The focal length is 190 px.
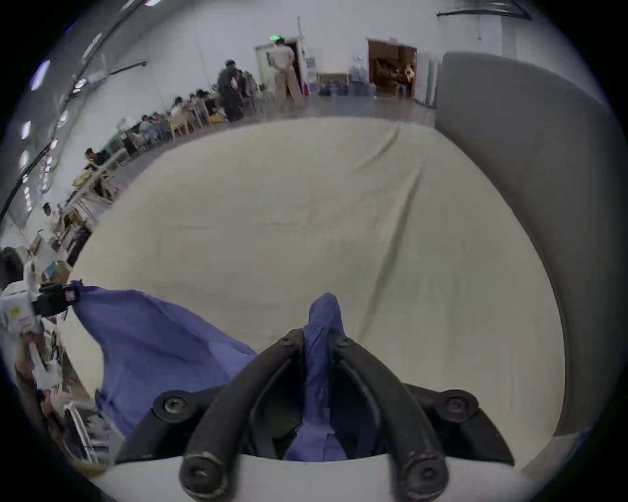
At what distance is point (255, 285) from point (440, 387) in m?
0.34

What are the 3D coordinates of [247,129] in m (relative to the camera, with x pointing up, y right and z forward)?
(0.711, -0.390, 0.894)

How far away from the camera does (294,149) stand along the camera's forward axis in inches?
23.67

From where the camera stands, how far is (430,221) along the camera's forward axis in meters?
0.35

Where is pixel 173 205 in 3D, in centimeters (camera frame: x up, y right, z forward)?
(15.1, -46.6, 49.4)

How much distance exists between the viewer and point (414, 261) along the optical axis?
0.30 m

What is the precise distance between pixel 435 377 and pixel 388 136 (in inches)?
32.06

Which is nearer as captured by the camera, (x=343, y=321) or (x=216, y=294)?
(x=343, y=321)

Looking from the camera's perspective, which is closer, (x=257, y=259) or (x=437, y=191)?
(x=257, y=259)

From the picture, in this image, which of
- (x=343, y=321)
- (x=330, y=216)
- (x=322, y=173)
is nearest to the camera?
(x=343, y=321)

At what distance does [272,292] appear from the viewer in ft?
0.95

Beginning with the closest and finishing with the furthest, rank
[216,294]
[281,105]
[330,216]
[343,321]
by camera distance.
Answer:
[343,321] → [216,294] → [330,216] → [281,105]

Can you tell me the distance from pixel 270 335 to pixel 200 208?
413 millimetres

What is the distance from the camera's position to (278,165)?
1.775ft

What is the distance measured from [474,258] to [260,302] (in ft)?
1.37

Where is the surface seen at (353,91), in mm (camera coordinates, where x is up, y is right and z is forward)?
(4649, 1167, 4020)

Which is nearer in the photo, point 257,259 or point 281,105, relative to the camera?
point 257,259

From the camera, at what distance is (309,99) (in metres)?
4.14

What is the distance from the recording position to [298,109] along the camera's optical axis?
3298 mm

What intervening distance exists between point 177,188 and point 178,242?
34.5cm

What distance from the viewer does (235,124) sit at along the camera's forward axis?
10.111 ft

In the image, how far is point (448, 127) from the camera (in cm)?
63.1

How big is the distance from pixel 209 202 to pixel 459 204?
2.231 feet
